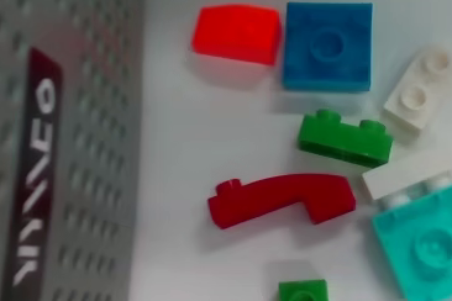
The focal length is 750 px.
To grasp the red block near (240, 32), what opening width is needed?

2.0 centimetres

